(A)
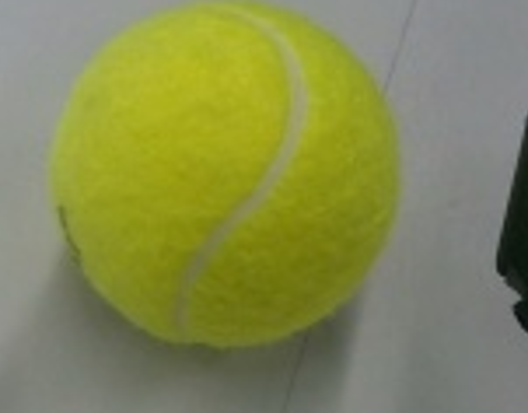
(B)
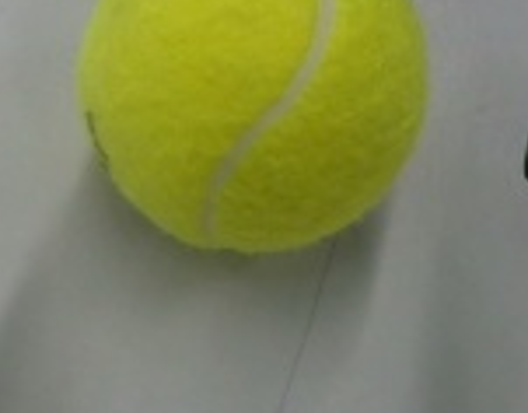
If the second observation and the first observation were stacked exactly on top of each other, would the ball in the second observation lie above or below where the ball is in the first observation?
above

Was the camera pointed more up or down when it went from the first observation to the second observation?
down

